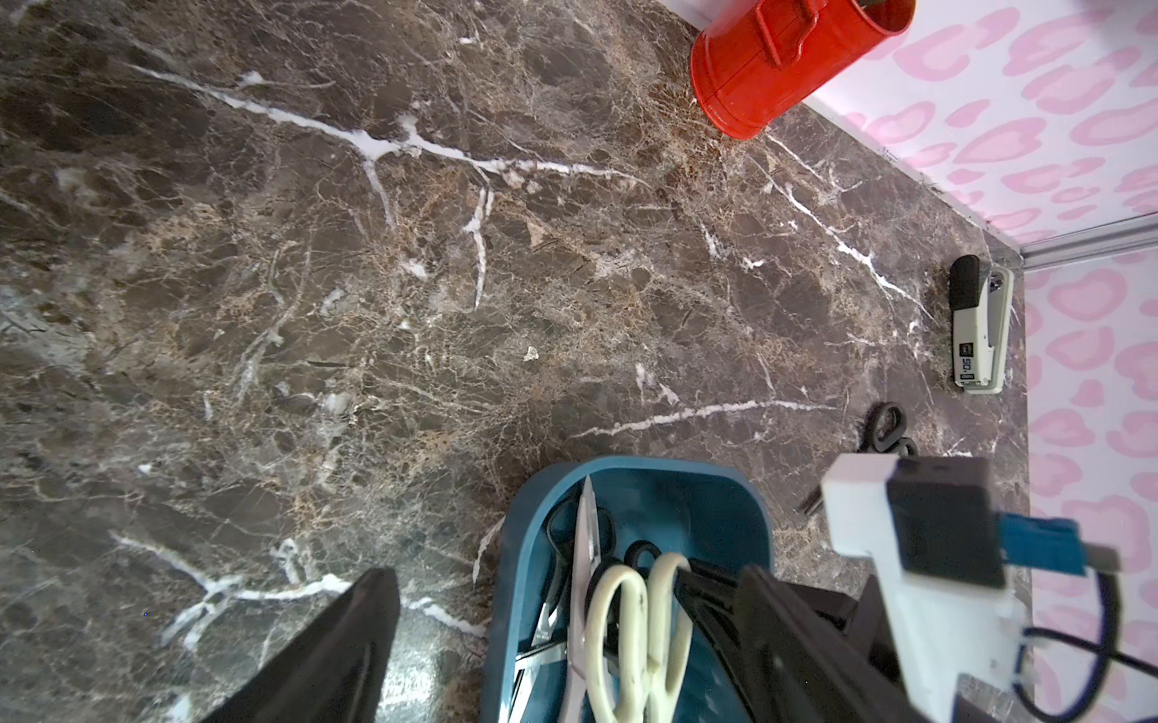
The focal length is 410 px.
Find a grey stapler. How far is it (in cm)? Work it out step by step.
Position in the image: (977, 326)
Edges: (980, 259), (980, 393)
Size in pixels = 393 − 259 = 134 px
Real size ≈ 14.6 cm
Depth = focal length × real size / size in pixels = 410 × 14.6 / 134 = 44.7 cm
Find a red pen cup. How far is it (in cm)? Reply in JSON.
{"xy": [784, 62], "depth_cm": 27.6}
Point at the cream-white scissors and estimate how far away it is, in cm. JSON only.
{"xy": [625, 625], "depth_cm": 21.7}
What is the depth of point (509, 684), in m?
0.171
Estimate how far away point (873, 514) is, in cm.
14.1
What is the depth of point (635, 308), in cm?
29.5
